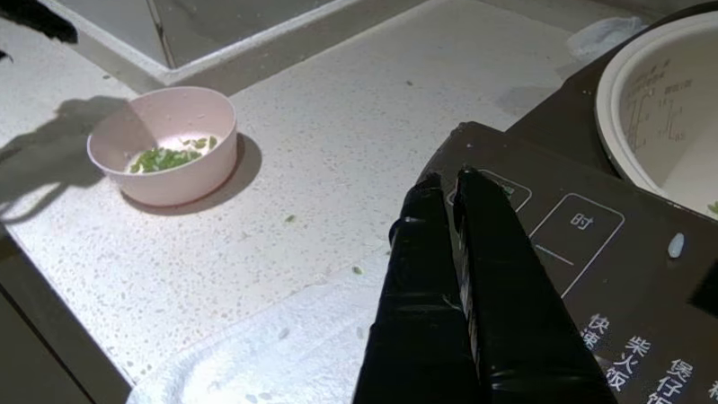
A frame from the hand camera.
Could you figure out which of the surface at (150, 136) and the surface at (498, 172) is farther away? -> the surface at (150, 136)
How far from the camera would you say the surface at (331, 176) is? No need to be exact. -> 496 mm
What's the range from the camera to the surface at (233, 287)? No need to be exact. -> 415 mm
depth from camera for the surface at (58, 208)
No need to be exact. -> 500 mm
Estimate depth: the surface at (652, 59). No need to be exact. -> 288 mm
